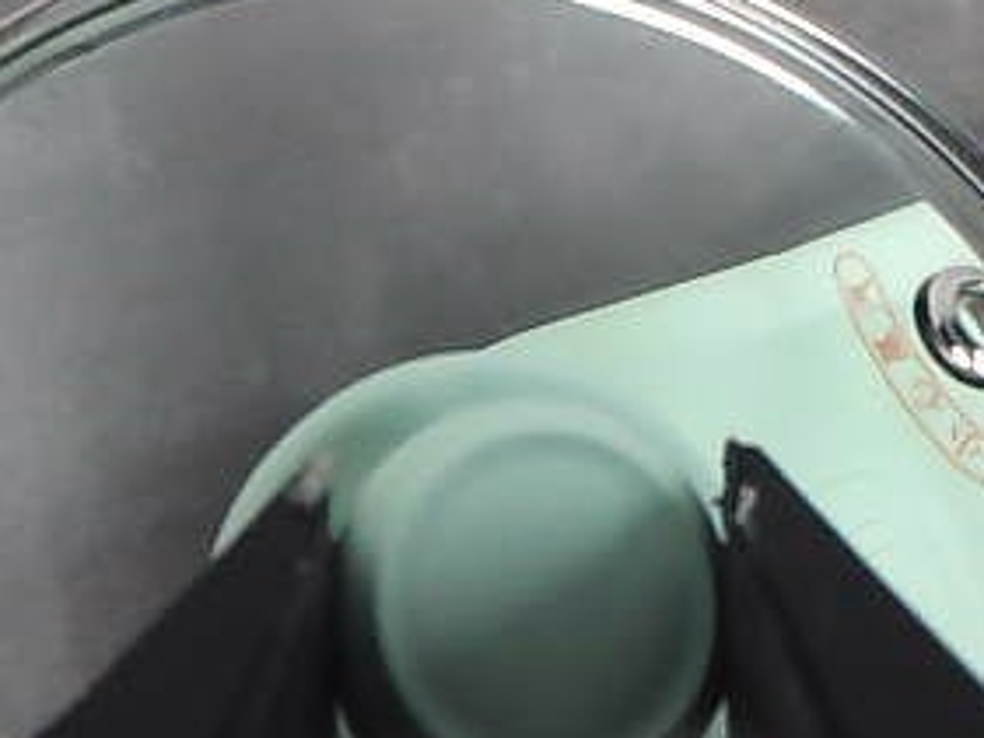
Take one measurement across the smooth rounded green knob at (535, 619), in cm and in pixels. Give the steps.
True size ≈ 2.5 cm
Opposite edges: (341, 619), (712, 619)
Size in the image = 712 - 341 = 371 px
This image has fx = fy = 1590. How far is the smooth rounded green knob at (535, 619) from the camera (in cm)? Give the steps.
Distance from the camera = focal length · true size / size in the image = 1590 · 2.5 / 371 = 10.7 cm
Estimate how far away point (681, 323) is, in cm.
19.9
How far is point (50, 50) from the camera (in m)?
0.175
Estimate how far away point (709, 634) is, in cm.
10.6
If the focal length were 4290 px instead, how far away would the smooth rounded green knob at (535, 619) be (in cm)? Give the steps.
Distance from the camera = focal length · true size / size in the image = 4290 · 2.5 / 371 = 28.9 cm
